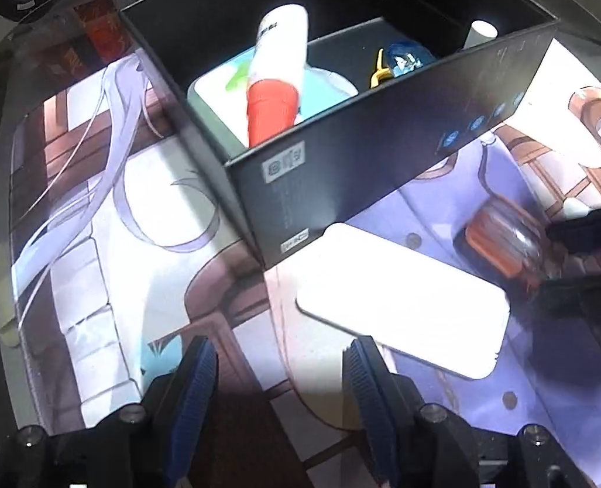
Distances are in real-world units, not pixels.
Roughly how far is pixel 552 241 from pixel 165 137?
198 millimetres

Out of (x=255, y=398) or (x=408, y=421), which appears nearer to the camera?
(x=408, y=421)

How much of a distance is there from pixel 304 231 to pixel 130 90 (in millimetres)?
159

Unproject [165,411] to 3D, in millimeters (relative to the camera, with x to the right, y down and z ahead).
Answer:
(-33, 41, 77)

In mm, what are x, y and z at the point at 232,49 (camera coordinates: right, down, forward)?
(-37, -110, 179)

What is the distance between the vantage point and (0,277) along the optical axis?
0.154 meters

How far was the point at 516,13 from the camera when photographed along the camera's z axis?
131 mm

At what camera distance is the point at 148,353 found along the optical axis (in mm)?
135

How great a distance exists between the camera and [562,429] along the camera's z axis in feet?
0.368

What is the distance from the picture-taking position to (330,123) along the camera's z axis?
92 millimetres

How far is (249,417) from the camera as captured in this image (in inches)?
4.89

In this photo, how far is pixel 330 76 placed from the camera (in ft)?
0.527

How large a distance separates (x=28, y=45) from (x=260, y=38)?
36.9 cm

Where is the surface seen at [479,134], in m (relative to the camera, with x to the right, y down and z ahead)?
(0.096, -0.059, 0.169)

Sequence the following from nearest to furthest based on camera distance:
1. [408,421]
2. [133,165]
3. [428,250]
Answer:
1. [408,421]
2. [428,250]
3. [133,165]

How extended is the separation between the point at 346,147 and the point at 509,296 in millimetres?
99

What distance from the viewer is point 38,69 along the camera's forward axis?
250 mm

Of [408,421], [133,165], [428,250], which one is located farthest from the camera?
[133,165]

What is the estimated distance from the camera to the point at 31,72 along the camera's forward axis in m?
0.253

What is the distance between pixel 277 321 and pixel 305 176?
6.2 cm

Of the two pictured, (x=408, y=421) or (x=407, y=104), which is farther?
(x=407, y=104)

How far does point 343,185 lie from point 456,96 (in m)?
0.057

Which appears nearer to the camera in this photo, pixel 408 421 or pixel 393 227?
pixel 408 421
